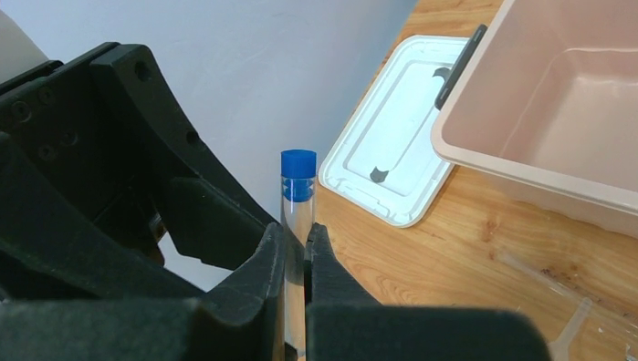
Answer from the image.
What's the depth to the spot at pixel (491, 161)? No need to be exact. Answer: 317 millimetres.
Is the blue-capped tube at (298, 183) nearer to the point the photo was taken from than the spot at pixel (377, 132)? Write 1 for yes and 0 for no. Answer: 1
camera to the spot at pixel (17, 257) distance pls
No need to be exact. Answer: 102 millimetres.
